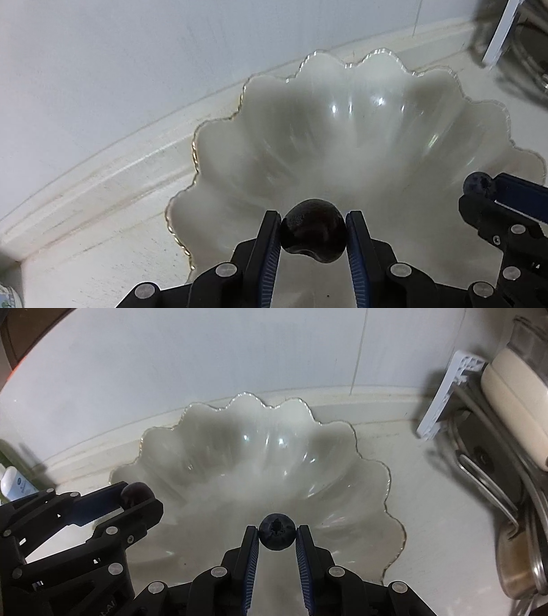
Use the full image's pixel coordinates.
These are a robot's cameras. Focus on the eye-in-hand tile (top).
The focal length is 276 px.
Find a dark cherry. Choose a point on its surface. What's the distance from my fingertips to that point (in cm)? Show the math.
Where the fingertips would meet: at (312, 219), depth ≈ 13.1 cm
Dark cherry: at (314, 238), depth ≈ 10.7 cm
Ahead = object depth - fingertip depth = 10.7 - 13.1 = -2.4 cm
Right of the fingertips ≈ 0.1 cm
Down from the fingertips ≈ 0.2 cm
Total distance = sqrt(ahead^2 + right^2 + down^2) = sqrt((-2.4)^2 + 0.1^2 + 0.2^2) = 2.4 cm
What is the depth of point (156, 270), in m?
0.192
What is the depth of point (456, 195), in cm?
21.9
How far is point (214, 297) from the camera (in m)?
0.064
